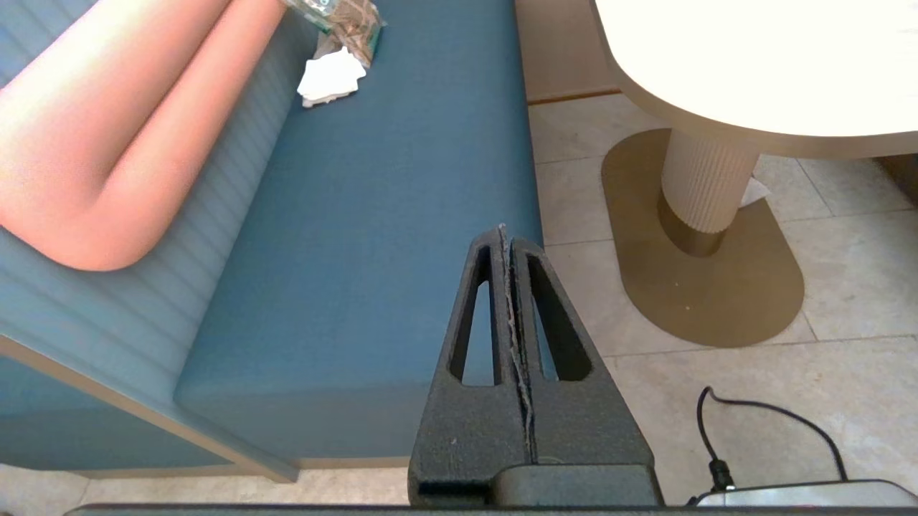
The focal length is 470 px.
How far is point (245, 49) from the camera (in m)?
0.878
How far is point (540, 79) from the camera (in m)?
1.599
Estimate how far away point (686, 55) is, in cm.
42.4
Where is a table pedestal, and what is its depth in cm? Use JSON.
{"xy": [712, 278], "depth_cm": 107.9}
